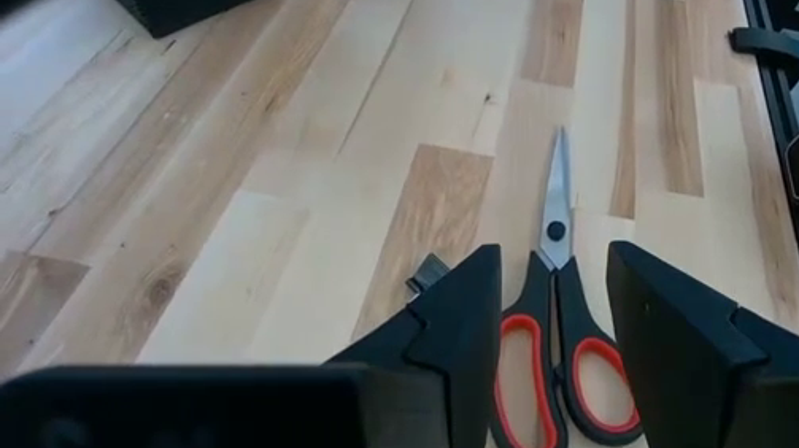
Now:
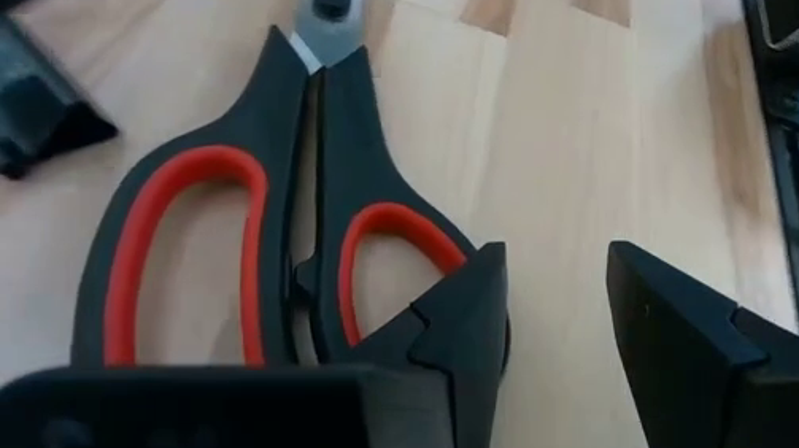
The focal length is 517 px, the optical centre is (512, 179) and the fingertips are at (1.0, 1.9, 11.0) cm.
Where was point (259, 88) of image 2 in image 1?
[529, 285]
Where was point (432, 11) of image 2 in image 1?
[594, 212]
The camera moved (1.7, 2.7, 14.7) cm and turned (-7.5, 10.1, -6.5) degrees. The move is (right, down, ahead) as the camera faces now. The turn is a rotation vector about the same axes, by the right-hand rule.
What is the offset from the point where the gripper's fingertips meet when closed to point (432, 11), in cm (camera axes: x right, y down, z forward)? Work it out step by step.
Match in image 1: (594, 212)
Lens distortion: small
Corrected for the turn = (594, 212) rotated by (7.5, -10.1, 6.5) degrees = (502, 148)
Disparity in y = 148 - 11 = 137 px
Pixels from centre = 148 - 179 = -31 px
Depth = (focal length * move down - pixels from centre * move ahead) / disparity = (517 * 2.7 - (-31) * 14.7) / 137 = (1395.9 - (-455.7)) / 137 = 1851.6 / 137 = 13.5 cm
Right of the camera = (x - centre x) * depth / focal length = (432 - 512) * 13.5 / 517 = -2.1 cm
Down from the camera = (y - centre y) * depth / focal length = (11 - 179) * 13.5 / 517 = -4.4 cm
From the fingertips = (right, down, depth) - fingertips = (-2.1, -4.4, 13.5) - (1.0, 1.9, 11.0) = (-3.1, -6.3, 2.5) cm
If I closed now, would that point be between the fingertips? no
